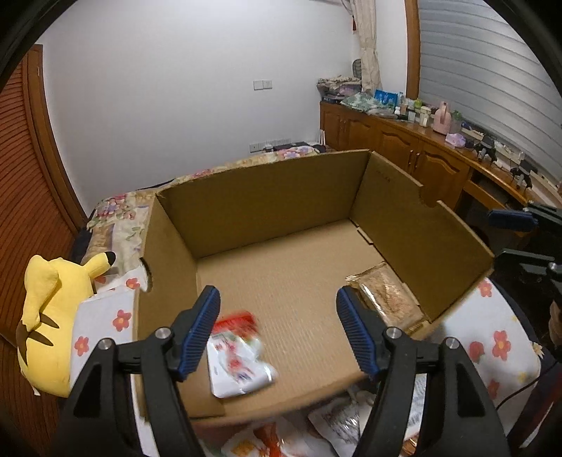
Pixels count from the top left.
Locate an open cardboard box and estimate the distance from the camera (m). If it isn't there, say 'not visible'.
(267, 197), 0.283 meters
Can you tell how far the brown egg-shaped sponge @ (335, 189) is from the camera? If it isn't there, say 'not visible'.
not visible
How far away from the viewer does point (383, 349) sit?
0.067 meters.
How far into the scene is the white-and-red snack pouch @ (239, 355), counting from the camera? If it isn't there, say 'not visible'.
0.189 meters.
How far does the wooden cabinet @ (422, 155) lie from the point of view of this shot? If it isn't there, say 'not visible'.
1.078 meters.
